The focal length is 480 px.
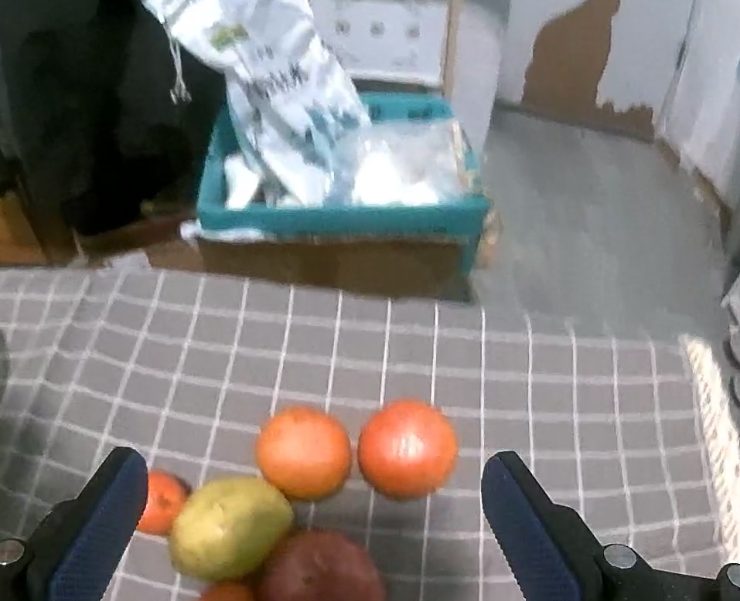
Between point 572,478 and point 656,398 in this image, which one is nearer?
point 572,478

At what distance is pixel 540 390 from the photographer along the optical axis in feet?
1.20

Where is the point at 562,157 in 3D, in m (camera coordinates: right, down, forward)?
(0.612, -0.453, 1.373)

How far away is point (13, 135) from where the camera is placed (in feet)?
1.72

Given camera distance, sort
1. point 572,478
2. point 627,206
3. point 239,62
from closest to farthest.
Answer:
point 572,478
point 239,62
point 627,206

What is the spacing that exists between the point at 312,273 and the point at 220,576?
41.6 centimetres

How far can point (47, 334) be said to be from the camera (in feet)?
1.17

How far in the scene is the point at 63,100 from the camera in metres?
0.50

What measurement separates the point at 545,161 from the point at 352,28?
2.902 feet

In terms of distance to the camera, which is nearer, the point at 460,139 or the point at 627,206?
the point at 460,139

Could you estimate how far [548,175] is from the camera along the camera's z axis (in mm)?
1285

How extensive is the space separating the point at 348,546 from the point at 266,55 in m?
0.55

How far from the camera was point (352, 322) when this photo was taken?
0.39 m

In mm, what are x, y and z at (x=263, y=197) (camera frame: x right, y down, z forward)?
(-137, -136, 605)

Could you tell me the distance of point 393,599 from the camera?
265 mm

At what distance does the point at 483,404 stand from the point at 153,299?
11.50 inches

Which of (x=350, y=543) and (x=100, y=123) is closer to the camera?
(x=350, y=543)

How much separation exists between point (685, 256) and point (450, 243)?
3.111 ft

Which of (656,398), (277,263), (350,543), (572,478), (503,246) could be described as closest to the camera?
(350,543)

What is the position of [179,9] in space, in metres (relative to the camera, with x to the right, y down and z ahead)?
(-0.203, -0.335, 0.436)

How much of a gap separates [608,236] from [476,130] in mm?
433

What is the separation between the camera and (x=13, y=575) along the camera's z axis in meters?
0.05

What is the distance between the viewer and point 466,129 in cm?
114.7
